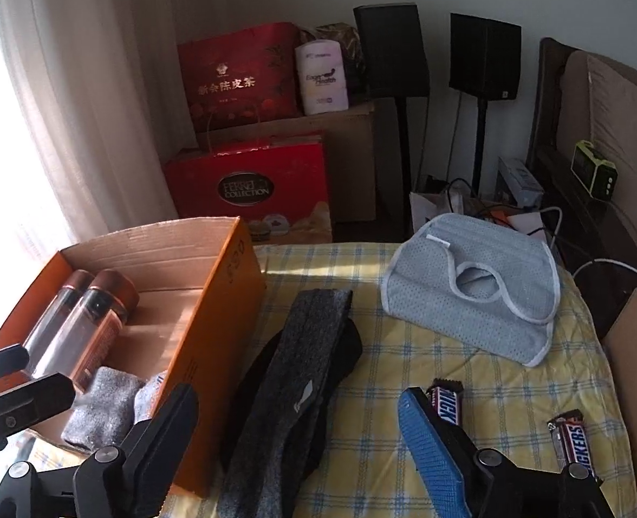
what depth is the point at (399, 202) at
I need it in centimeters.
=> 100.6 cm
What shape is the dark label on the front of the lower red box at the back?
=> The label is oval.
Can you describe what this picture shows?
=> Black gripper parts reach over a bed or table with a yellow checked cloth, which holds an open orange box, dark grey fabric, a light grey cloth item and two chocolate bars, with red packages and black speakers behind.
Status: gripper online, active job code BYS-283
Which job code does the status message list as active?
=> The active job code is BYS-283.
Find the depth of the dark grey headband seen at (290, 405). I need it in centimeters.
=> 23.6 cm
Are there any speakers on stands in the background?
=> Yes, two black speakers stand at the back of the room.
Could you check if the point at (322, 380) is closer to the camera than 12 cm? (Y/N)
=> N
